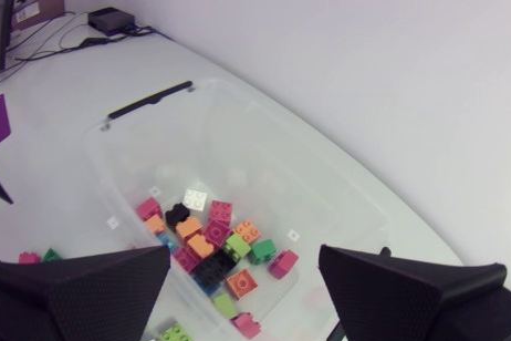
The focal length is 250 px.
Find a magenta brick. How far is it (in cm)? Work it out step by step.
Pixel: (281, 266)
Endpoints: (272, 274), (293, 253)
Apparent size = √((293 - 272)² + (274 - 253)²) = 30 px
Real size ≈ 4.1 cm
Distance = focal length · real size / apparent size = 250 · 4.1 / 30 = 34.2 cm
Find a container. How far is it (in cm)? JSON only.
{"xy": [215, 142], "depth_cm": 34.5}
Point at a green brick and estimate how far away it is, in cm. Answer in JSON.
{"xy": [175, 338], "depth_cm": 25.4}
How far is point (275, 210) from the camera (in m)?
0.32
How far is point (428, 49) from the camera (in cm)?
31.3
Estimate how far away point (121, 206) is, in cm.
17.4
